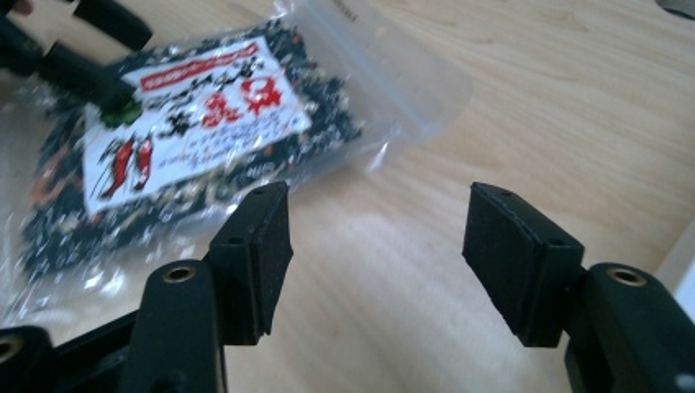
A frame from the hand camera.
What's the depth of the bag seen at (x=187, y=115) in this frame, in cm? Reply in plain English.

The bag seen at (x=187, y=115) is at a depth of 20.2 cm.

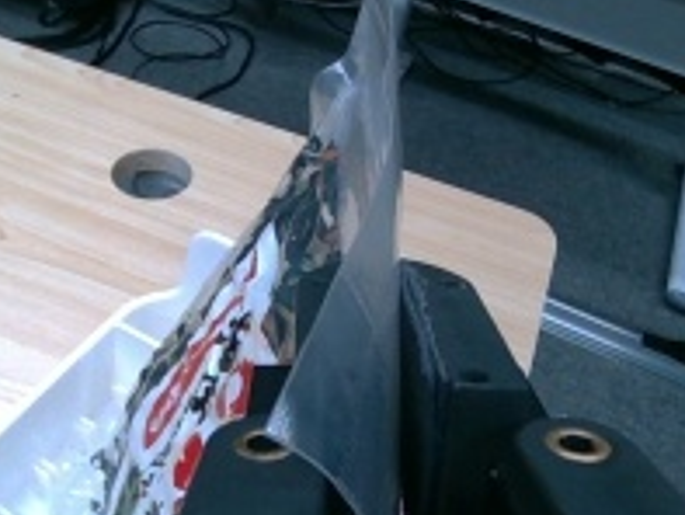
What's the depth of the spot at (x=22, y=85) in this frame, in cm? Reply in plain English.

The spot at (x=22, y=85) is at a depth of 51.1 cm.

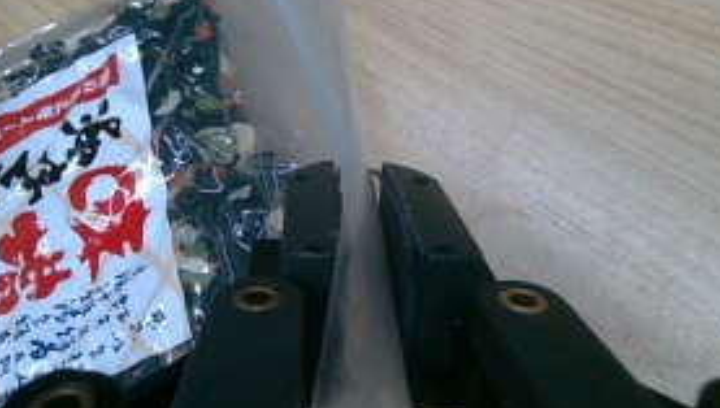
What's the depth of the label seen at (x=19, y=232) in this frame, in cm? Reply in plain English.

The label seen at (x=19, y=232) is at a depth of 15.3 cm.

